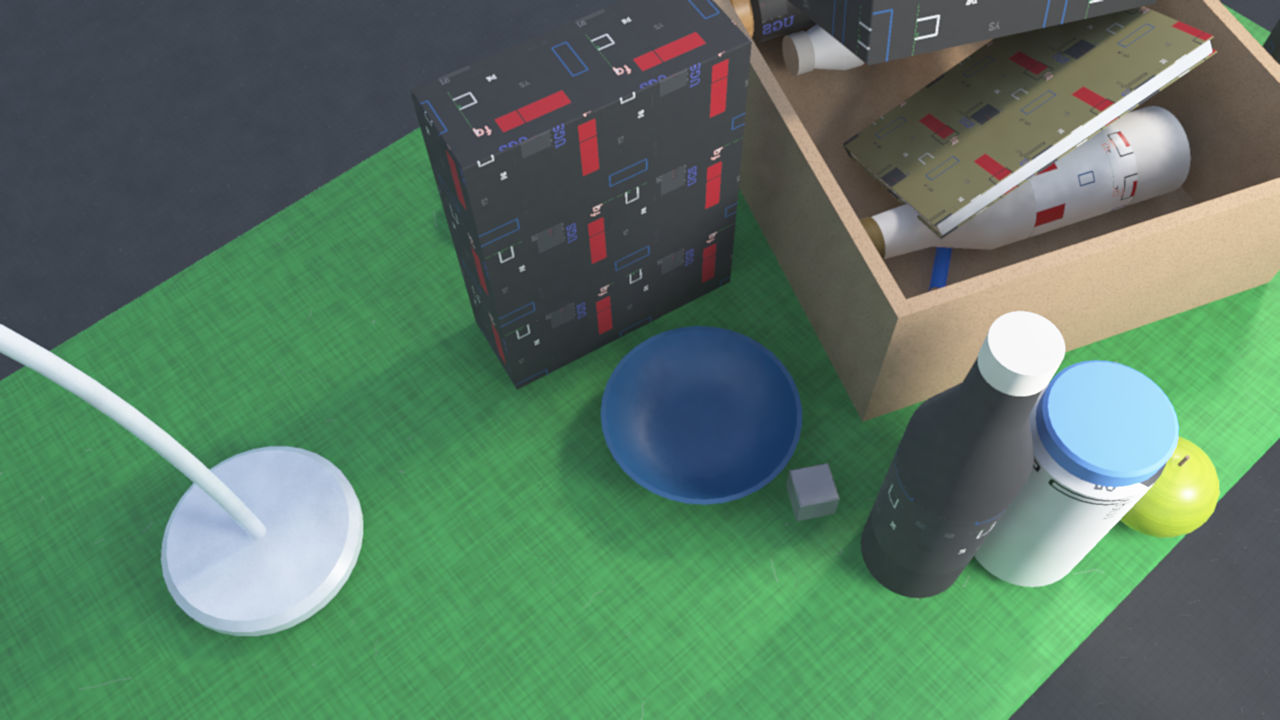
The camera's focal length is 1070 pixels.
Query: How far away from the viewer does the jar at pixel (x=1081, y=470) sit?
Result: 49.0 centimeters
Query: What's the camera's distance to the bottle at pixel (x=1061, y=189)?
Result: 68.6 centimeters
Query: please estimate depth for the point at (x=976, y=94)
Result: 71.7 centimeters
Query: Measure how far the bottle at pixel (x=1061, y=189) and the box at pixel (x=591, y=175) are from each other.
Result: 32.3 centimeters
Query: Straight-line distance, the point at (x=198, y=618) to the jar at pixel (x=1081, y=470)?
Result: 47.3 centimeters
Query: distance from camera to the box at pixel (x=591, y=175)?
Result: 55.6 centimeters
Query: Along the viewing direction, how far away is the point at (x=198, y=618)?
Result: 60.0 centimeters
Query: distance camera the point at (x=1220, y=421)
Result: 66.4 centimeters
